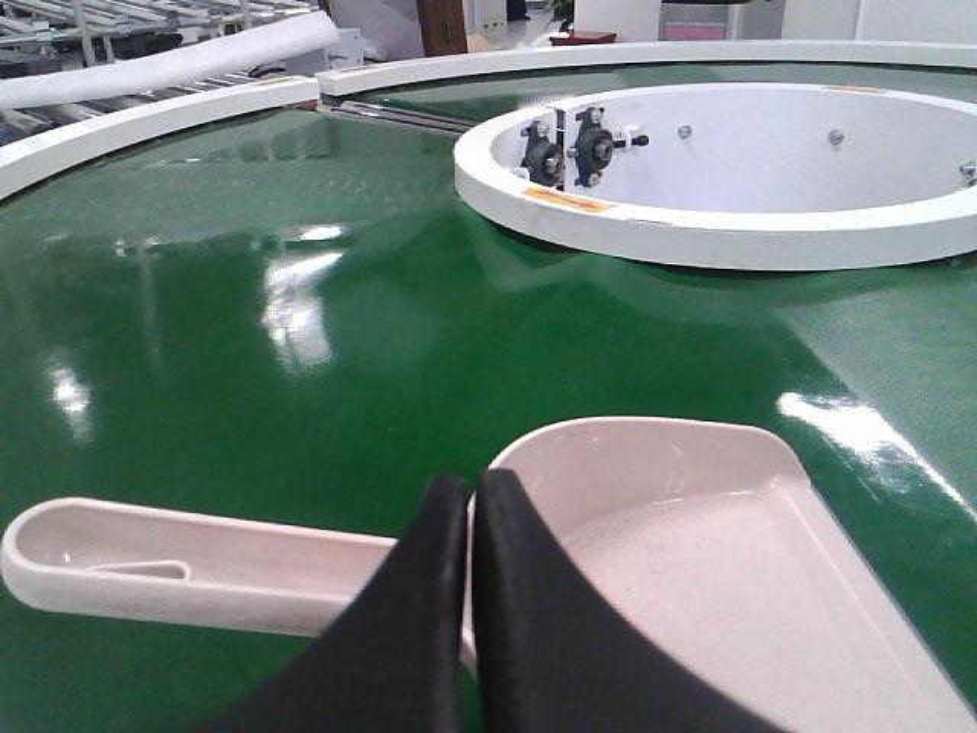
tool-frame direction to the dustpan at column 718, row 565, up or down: down
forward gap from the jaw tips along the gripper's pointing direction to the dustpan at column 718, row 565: 14cm
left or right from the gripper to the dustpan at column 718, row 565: right
